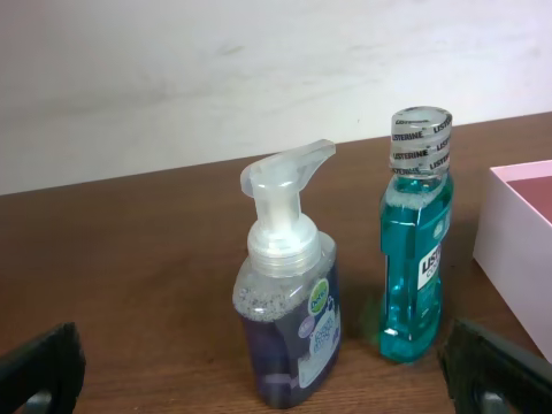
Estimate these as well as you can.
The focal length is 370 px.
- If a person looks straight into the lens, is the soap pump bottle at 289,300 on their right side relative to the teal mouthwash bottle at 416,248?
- Yes.
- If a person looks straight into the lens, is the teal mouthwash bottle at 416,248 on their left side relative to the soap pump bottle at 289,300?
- Yes.
